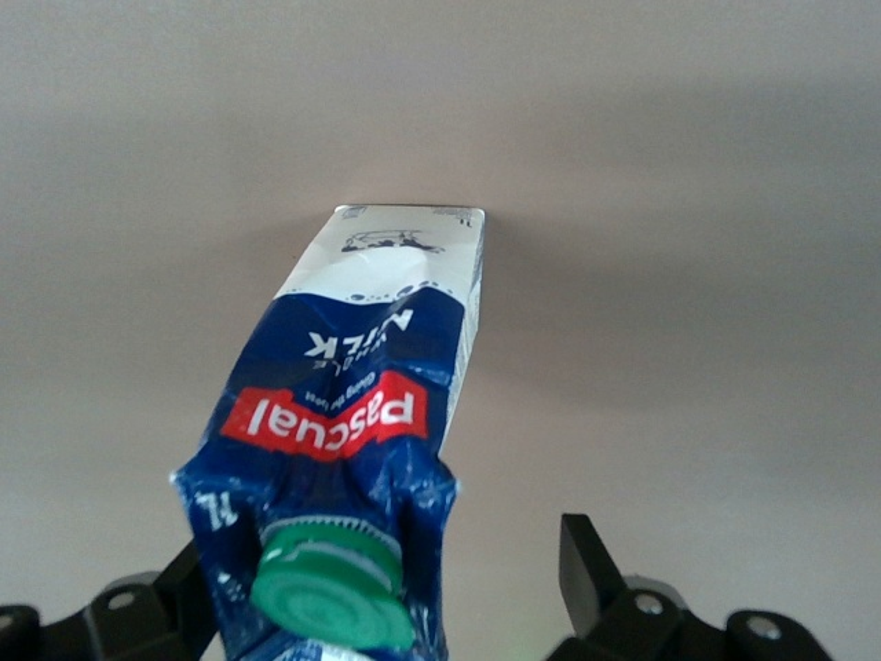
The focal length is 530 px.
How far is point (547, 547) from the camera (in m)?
0.38
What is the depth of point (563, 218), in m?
0.26
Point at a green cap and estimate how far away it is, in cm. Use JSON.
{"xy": [328, 577], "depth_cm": 10.1}
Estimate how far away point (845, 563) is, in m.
0.37
